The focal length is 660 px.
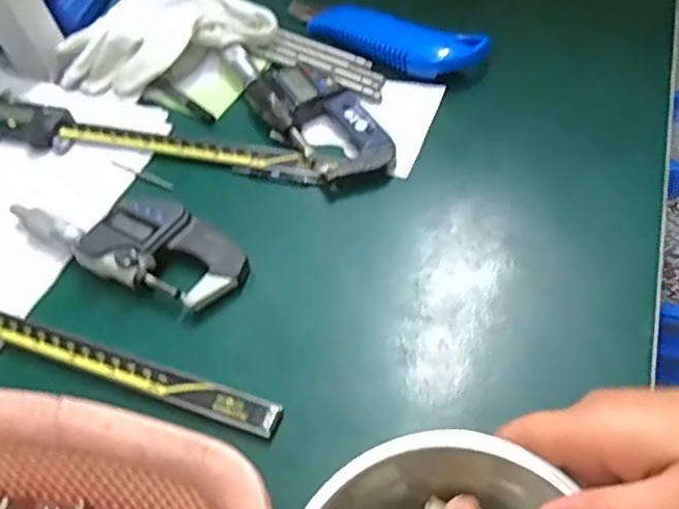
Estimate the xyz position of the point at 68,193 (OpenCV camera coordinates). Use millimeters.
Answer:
(-175, -39, 437)

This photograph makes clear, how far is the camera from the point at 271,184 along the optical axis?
0.417 meters

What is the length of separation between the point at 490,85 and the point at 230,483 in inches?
12.88

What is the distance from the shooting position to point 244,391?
339mm

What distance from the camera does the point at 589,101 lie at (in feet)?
1.447

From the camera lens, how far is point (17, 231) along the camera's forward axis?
0.421 meters

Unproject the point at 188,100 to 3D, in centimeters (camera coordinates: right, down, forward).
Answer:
(-10.5, -10.7, 47.2)

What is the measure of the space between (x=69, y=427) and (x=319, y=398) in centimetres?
12.5

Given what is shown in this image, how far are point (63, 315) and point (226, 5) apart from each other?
24.3 cm

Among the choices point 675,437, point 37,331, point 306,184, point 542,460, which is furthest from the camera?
point 306,184

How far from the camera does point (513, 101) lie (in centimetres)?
44.9

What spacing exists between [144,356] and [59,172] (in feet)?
0.533

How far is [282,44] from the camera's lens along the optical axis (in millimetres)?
488

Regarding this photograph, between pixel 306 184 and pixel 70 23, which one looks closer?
pixel 306 184

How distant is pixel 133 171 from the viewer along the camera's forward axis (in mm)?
441

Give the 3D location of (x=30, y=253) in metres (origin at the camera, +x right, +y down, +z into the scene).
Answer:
(-0.186, 0.000, 0.408)

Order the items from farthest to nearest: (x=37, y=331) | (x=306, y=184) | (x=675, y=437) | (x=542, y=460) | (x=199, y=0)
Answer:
(x=199, y=0) → (x=306, y=184) → (x=37, y=331) → (x=542, y=460) → (x=675, y=437)

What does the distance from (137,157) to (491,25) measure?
0.872ft

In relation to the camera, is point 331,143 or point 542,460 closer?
point 542,460

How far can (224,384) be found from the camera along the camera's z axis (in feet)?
1.117

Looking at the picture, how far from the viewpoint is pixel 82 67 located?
0.485 meters

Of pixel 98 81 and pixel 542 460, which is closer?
pixel 542 460

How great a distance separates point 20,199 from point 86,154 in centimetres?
5.1
